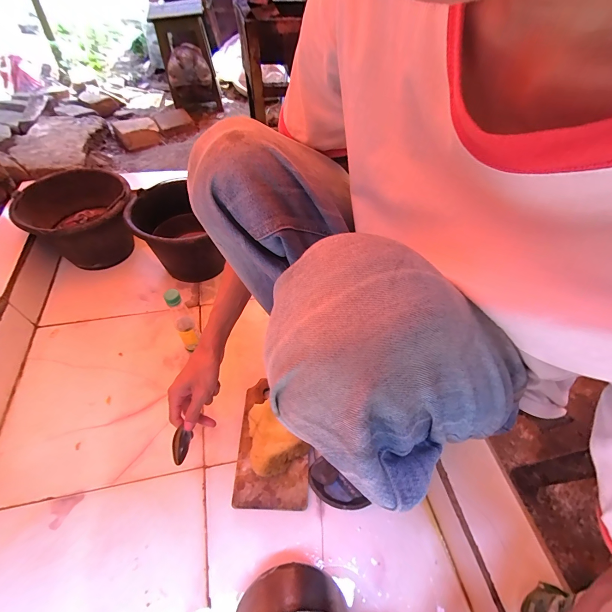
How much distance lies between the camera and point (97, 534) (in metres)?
0.51

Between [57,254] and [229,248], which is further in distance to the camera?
[57,254]

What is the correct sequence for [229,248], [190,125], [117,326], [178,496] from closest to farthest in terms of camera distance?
1. [229,248]
2. [178,496]
3. [117,326]
4. [190,125]

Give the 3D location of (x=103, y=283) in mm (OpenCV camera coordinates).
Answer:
(-559, -60, 851)

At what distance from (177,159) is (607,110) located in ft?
6.00

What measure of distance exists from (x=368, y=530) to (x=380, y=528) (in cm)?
2.3

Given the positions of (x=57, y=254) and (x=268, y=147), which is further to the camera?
(x=57, y=254)

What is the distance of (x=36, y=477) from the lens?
1.782ft

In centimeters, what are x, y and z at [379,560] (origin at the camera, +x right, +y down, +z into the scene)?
(12.2, 42.6, 51.4)

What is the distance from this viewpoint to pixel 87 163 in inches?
60.90

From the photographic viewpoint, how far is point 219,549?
1.662ft

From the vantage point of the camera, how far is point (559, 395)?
396 millimetres

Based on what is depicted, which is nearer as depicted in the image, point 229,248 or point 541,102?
point 541,102

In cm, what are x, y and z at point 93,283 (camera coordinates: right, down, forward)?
(-58.7, -6.1, 84.8)

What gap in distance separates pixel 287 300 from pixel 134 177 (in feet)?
3.67

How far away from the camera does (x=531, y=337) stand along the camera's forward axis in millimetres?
175

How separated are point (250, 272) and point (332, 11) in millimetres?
265

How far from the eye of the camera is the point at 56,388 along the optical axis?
654 millimetres

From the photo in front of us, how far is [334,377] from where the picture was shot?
0.489 ft

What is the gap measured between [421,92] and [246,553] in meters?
0.65

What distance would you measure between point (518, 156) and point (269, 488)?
0.59m

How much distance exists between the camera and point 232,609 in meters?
0.46

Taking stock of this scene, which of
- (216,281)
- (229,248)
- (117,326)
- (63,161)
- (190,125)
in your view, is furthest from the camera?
(190,125)
